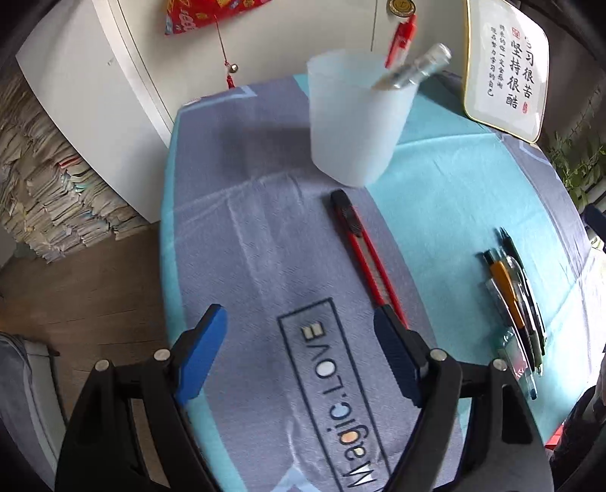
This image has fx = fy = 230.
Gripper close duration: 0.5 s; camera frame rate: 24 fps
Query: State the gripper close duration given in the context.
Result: The gripper close duration is 0.5 s.
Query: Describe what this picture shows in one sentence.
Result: A two-fingered gripper reaches over a table with a grey and turquoise cloth, on which there are a translucent white cup holding pens, a red and black tool, a group of pens and a framed sign with Chinese writing.
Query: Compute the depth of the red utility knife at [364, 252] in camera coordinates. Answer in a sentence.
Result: It's 16 centimeters away.
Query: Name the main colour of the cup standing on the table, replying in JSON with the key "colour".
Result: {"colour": "white"}
